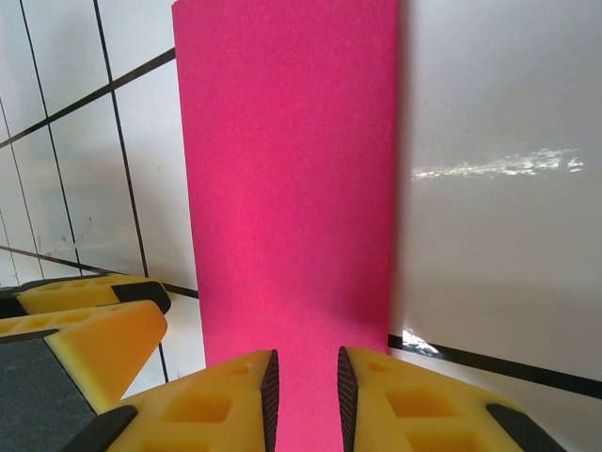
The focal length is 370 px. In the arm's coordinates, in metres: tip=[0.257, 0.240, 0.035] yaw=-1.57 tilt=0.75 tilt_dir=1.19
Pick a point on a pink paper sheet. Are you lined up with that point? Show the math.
Pink paper sheet: pixel (289, 89)
Where the gripper would land if it went straight down: (361, 331)
Offset right in the image ≈ -0.025 m
Offset up in the image ≈ 0.071 m
Image right, in the arm's axes = (cos(yaw), sin(yaw)) = (cos(-1.57), sin(-1.57)) = (0.001, -1.000)
Image up, in the arm's axes = (-sin(yaw), cos(yaw)) = (1.000, 0.001)
Move = offset right · image right + offset up · image up = -0.025 · (0.001, -1.000) + 0.071 · (1.000, 0.001) = (0.071, 0.025) m
New position = tip + move = (0.257, 0.240) + (0.071, 0.025) = (0.328, 0.265) m
Distance to move = √(0.071² + 0.025²) = 0.075 m
Lined up (within 0.02 m)? 0.075 ≥ 0.02, so no
